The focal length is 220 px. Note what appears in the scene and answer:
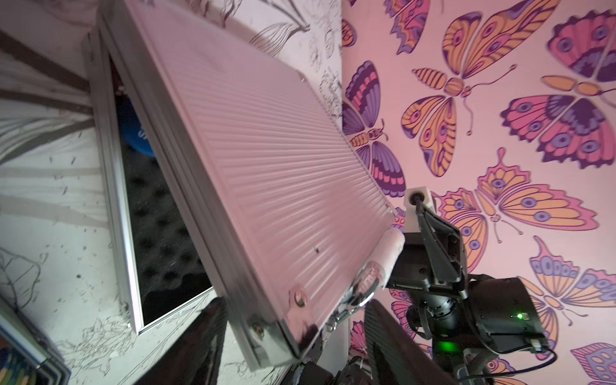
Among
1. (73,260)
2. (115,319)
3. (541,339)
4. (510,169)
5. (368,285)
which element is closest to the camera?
(368,285)

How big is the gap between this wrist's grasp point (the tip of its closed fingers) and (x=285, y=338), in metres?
0.014

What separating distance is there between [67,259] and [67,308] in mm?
33

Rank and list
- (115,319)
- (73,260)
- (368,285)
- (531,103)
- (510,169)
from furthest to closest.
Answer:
(510,169) > (531,103) > (115,319) > (73,260) > (368,285)

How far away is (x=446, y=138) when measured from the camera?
19.05 inches

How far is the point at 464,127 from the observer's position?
1.522 feet

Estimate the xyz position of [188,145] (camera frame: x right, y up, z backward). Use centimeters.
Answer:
(-4.9, 1.8, -9.6)

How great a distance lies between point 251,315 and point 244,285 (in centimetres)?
1.2

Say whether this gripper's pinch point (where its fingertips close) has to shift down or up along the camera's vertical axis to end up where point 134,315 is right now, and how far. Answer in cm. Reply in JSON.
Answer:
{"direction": "down", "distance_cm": 4.2}

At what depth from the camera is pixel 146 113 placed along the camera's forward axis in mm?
109

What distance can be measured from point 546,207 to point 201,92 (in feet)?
2.015

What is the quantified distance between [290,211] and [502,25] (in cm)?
56.7

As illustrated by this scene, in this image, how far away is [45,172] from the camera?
14.0 cm

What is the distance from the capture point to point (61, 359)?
0.121m

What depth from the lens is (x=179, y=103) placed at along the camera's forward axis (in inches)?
3.94

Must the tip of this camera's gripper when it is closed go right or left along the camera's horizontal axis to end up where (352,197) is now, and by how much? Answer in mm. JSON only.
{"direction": "right", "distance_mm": 49}

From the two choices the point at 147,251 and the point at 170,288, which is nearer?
the point at 147,251

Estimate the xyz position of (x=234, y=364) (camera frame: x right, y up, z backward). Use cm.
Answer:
(-8.7, -22.5, -29.3)

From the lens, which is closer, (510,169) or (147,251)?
(147,251)

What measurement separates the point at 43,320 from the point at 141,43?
7.10 inches

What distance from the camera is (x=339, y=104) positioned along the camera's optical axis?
544 mm

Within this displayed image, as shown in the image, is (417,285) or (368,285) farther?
(417,285)

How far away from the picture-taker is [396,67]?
0.515 m

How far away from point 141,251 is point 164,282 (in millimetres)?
35

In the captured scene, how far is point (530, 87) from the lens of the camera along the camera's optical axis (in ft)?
1.309

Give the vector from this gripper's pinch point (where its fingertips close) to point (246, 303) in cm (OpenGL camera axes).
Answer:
(-2.1, 0.6, 0.6)

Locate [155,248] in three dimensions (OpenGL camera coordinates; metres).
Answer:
(-0.110, -0.044, -0.166)
